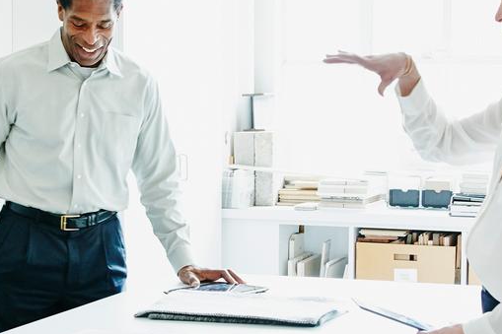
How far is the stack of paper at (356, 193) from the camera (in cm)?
584.8
